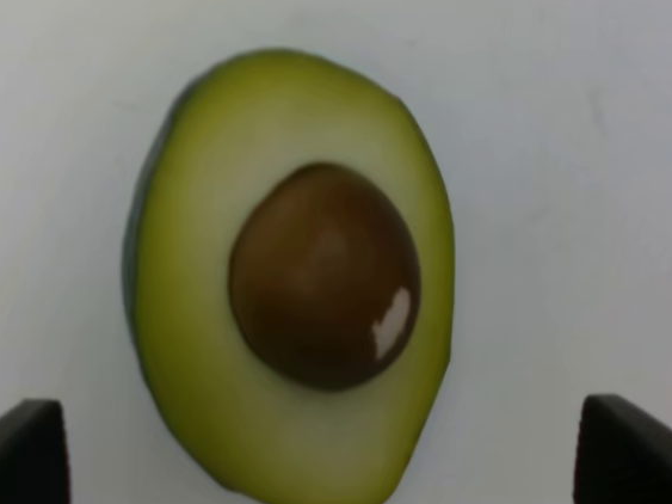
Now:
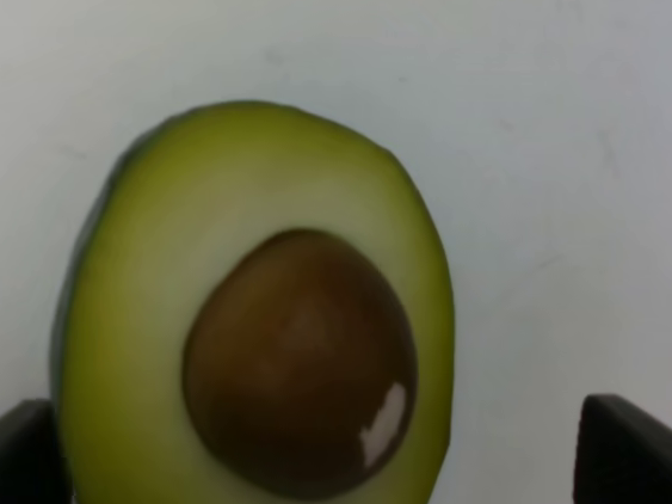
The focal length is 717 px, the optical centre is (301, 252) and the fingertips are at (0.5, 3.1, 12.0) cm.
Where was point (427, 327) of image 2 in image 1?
[431, 257]
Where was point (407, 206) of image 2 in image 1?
[413, 147]
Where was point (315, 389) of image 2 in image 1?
[336, 289]
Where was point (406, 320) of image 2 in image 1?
[412, 240]
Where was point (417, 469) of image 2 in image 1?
[422, 377]
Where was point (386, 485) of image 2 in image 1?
[393, 382]
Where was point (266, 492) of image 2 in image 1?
[294, 382]
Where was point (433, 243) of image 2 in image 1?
[436, 180]
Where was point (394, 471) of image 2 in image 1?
[400, 370]
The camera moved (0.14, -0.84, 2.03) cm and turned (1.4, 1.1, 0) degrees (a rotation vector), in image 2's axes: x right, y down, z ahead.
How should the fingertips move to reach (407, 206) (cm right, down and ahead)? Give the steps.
In image 1: (413, 147)
Lens distortion: small
Without the rotation = (413, 147) rotated by (-1.4, -1.1, 0) degrees = (399, 165)
Disparity in y = 165 − 206 = -41 px
Pixels from centre = 165 − 252 = -87 px
Depth = (focal length × move down − pixels from centre × move ahead) / disparity = (717 × (-0.84) − (-87) × 2.03) / (-41) = (-602.28 − (-176.61)) / (-41) = -425.67 / (-41) = 10.4 cm
Right of the camera = (x − centre x) × depth / focal length = (407 − 301) × 10.4 / 717 = 1.5 cm
Down from the camera = (y − centre y) × depth / focal length = (206 − 252) × 10.4 / 717 = -0.7 cm
From the fingertips = (right, down, depth) − fingertips = (1.5, -0.7, 10.4) − (0.5, 3.1, 12.0) = (1.0, -3.8, -1.6) cm
If I closed now, would that point be between the fingertips? no
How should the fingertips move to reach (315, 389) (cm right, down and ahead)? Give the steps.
In image 1: (336, 289)
Lens distortion: small
Without the rotation = (336, 289) rotated by (-1.4, -1.1, 0) degrees = (322, 307)
Disparity in y = 307 − 389 = -82 px
Pixels from centre = 307 − 252 = 55 px
Depth = (focal length × move down − pixels from centre × move ahead) / disparity = (717 × (-0.84) − 55 × 2.03) / (-82) = (-602.28 − 111.65) / (-82) = -713.93 / (-82) = 8.7 cm
Right of the camera = (x − centre x) × depth / focal length = (315 − 301) × 8.7 / 717 = 0.2 cm
Down from the camera = (y − centre y) × depth / focal length = (389 − 252) × 8.7 / 717 = 1.7 cm
From the fingertips = (right, down, depth) − fingertips = (0.2, 1.7, 8.7) − (0.5, 3.1, 12.0) = (-0.3, -1.4, -3.3) cm
If I closed now, would that point be between the fingertips? no
